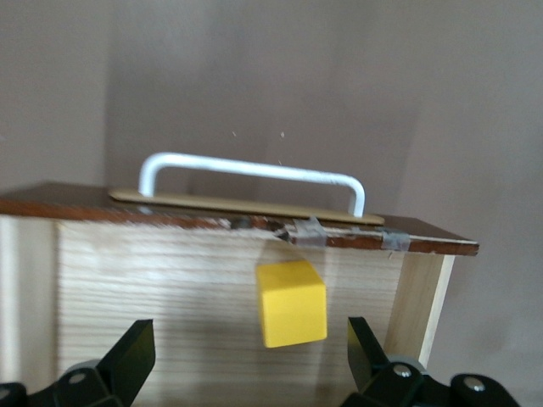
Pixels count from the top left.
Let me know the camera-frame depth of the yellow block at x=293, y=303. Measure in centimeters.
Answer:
24.3 centimeters
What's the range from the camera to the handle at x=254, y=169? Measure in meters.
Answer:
0.236 meters
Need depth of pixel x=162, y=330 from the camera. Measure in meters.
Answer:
0.285 meters
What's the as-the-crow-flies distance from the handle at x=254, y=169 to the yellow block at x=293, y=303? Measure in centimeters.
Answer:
10.3 centimeters
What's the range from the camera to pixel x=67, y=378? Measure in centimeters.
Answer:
10.2 centimeters
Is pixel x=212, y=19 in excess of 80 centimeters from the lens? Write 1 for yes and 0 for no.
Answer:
0
